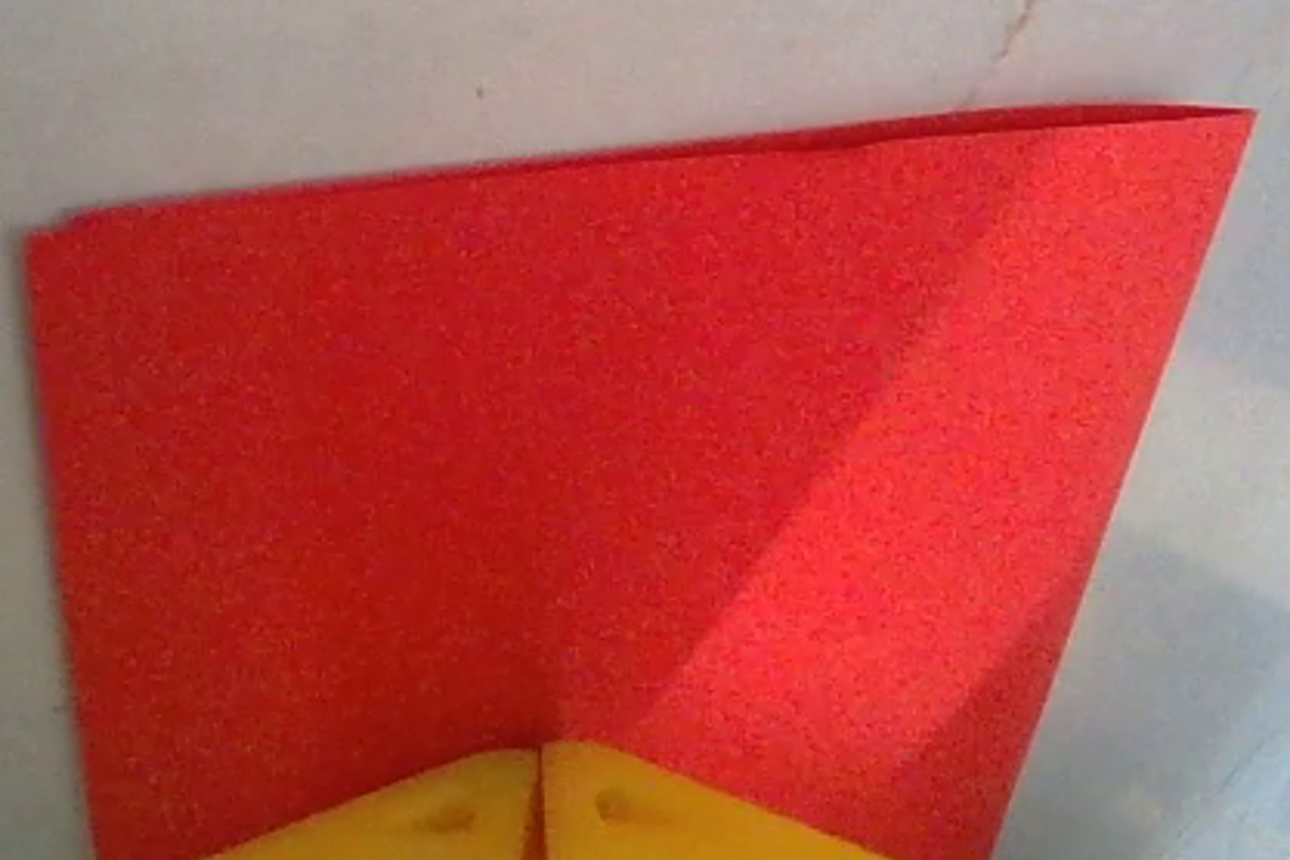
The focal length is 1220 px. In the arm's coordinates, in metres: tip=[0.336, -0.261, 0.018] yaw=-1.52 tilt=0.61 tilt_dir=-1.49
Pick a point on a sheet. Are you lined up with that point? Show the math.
Sheet: pixel (598, 450)
Going straight down, the gripper lands at: (529, 806)
Offset right in the image ≈ 0.004 m
Offset up in the image ≈ 0.032 m
Image right, in the arm's axes = (cos(yaw), sin(yaw)) = (cos(-1.52), sin(-1.52)) = (0.051, -0.999)
Image up, in the arm's axes = (-sin(yaw), cos(yaw)) = (0.999, 0.051)
Move = offset right × image right + offset up × image up = 0.004 × (0.051, -0.999) + 0.032 × (0.999, 0.051) = (0.032, -0.002) m
Target = tip + move = (0.336, -0.261) + (0.032, -0.002) = (0.368, -0.263) m
Length of the move = √(0.032² + (-0.002)²) = 0.032 m
Lined up (within 0.02 m)? 0.032 ≥ 0.02, so no
